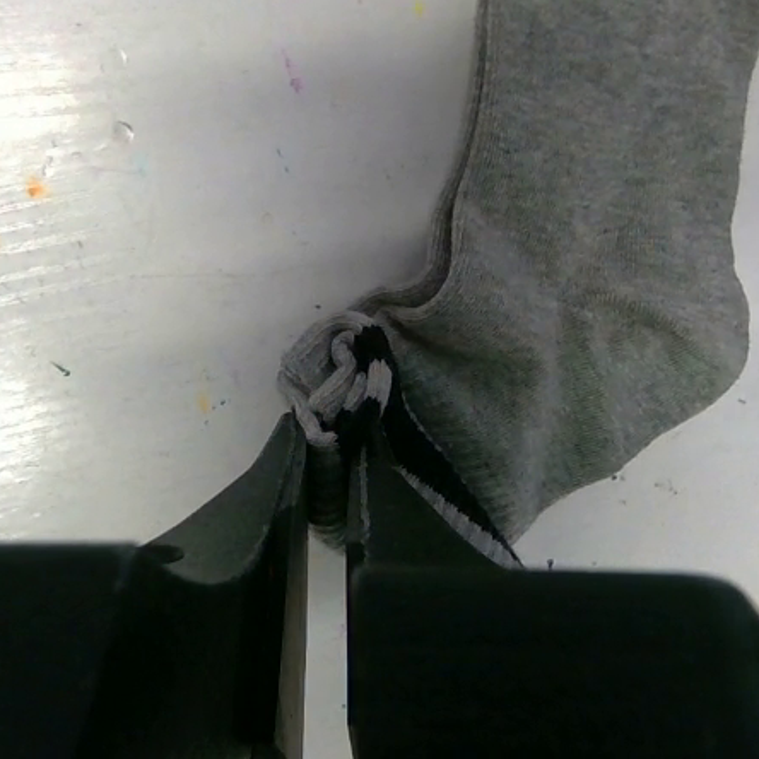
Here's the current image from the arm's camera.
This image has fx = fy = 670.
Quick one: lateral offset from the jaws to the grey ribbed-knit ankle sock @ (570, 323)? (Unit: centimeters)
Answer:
right 5.9
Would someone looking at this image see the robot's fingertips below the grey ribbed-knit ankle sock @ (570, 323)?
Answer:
yes
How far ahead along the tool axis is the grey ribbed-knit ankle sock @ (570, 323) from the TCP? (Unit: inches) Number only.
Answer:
1.4
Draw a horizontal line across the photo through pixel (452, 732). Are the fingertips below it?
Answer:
no
